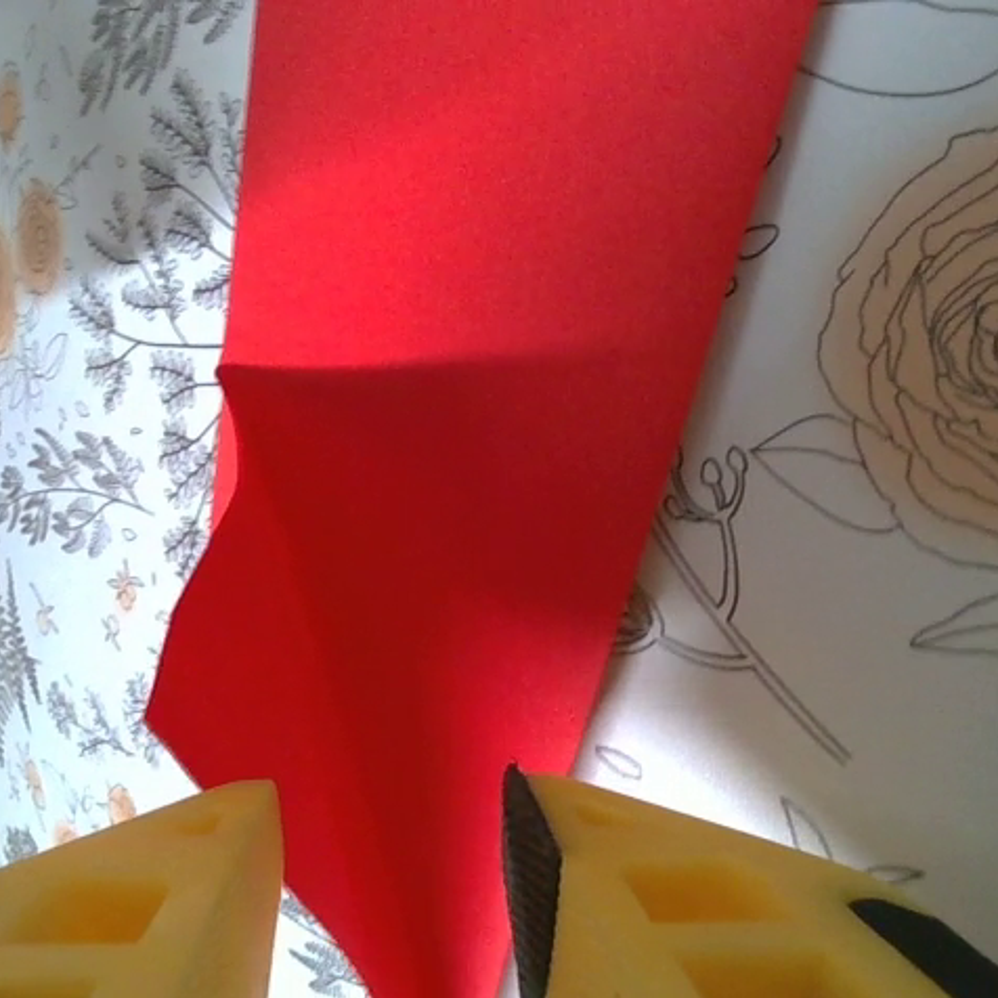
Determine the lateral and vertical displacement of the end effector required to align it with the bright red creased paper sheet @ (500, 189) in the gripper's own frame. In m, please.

You'd move 0.014 m to the right and 0.063 m up.

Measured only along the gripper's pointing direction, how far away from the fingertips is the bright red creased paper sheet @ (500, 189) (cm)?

Still 4.7 cm.

